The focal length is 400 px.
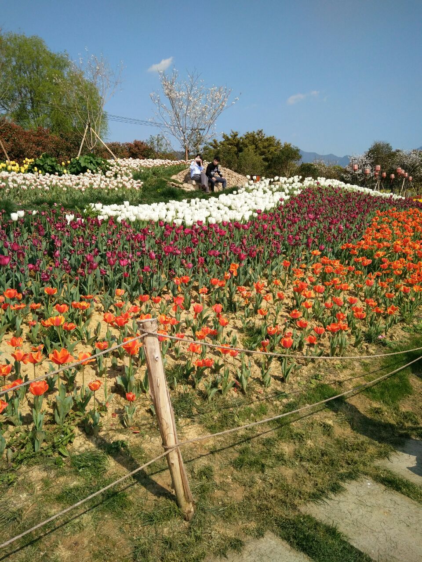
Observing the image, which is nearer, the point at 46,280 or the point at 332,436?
the point at 332,436

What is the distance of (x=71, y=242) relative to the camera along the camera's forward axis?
20.1 feet

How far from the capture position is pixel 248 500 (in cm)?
257

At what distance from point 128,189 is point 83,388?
10148 millimetres

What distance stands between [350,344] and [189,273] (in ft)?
7.27

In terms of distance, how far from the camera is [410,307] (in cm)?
566

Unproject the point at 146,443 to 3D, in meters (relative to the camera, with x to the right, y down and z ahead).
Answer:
(-0.49, 1.23, 2.98)

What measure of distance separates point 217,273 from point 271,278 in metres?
0.85

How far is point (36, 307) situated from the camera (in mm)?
3807

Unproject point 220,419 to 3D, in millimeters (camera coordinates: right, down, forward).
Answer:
(83, 1163, 3324)

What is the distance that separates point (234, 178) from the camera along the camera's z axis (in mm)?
18359

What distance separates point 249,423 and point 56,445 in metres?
1.51

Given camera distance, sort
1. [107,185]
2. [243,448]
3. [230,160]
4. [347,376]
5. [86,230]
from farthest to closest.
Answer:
1. [230,160]
2. [107,185]
3. [86,230]
4. [347,376]
5. [243,448]

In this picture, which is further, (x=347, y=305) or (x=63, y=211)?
(x=63, y=211)

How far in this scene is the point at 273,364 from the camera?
4.23 meters

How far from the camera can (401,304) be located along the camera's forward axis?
5703mm

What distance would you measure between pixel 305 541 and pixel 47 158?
1593 cm

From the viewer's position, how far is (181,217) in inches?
311

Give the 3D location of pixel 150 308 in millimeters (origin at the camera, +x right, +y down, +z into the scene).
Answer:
(-699, 315, 4605)

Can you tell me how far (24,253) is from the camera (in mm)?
5113

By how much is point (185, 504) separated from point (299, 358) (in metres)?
2.20

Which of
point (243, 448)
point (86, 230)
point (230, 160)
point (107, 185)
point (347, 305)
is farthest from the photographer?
point (230, 160)

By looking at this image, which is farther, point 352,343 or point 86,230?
point 86,230
